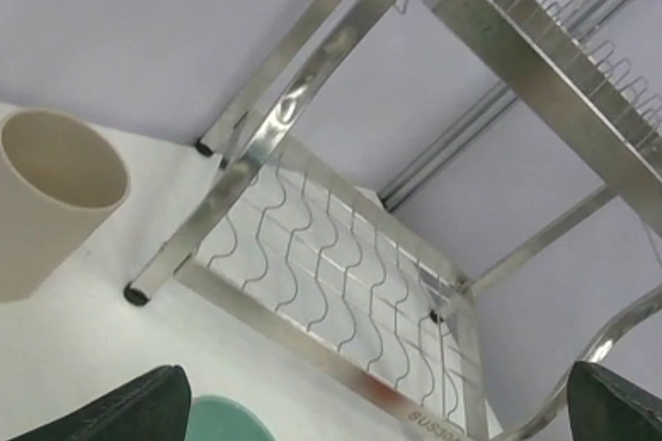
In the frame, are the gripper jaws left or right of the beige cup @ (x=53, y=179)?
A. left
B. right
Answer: B.
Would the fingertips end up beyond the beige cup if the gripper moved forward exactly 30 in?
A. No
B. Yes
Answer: B.
